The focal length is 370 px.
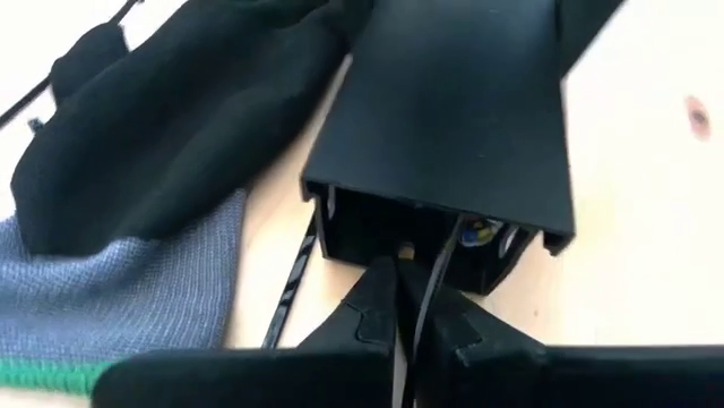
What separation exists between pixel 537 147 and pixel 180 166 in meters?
0.110

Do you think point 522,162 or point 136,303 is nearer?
point 522,162

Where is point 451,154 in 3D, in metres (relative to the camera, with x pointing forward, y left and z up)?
(0.070, -0.017, 0.010)

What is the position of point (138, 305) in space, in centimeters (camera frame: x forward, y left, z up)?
(10.4, 6.5, -2.8)

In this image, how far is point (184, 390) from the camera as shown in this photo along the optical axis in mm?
36

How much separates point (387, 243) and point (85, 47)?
0.527 feet

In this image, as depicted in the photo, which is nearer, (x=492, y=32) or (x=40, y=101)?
(x=492, y=32)

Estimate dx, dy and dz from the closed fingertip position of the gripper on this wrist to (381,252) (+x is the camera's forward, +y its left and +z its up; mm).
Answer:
(2, 5, 6)

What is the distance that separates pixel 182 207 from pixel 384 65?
0.257 feet

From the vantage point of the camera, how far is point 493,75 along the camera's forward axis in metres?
0.085

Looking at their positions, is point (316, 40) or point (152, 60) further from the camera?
point (316, 40)

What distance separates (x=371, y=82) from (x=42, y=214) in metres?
0.110

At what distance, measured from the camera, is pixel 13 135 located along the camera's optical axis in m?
0.139

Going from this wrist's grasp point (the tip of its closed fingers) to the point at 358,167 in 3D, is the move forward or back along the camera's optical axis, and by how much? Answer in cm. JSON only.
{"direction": "back", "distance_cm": 4.2}

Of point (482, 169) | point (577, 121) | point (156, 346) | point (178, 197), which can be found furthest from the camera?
point (577, 121)

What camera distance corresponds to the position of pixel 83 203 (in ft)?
0.389

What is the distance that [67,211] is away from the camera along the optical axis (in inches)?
4.57

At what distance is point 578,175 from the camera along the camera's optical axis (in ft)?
0.414

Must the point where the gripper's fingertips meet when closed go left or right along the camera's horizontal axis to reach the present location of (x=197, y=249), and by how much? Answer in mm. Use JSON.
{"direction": "left", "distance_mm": 64}

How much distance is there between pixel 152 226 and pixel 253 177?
3.8cm

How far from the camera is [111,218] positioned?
0.386 ft

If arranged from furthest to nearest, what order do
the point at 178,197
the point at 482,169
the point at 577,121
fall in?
the point at 577,121 → the point at 178,197 → the point at 482,169

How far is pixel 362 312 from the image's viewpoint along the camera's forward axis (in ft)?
0.222

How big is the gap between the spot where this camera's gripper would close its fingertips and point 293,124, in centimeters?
7.1

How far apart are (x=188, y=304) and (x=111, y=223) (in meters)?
0.039

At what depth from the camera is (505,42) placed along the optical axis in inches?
3.68

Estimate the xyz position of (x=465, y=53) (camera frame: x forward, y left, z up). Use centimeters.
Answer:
(9.0, -2.5, 3.8)
